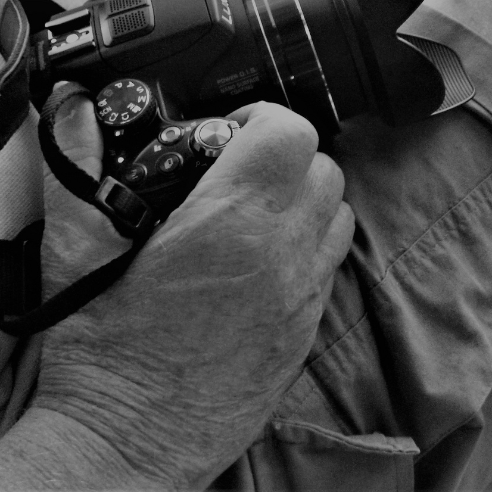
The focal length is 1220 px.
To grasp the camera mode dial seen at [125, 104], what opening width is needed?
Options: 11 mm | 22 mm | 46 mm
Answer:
22 mm
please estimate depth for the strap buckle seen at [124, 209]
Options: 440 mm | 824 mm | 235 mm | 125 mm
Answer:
440 mm
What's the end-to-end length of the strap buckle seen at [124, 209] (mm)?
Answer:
25 mm.
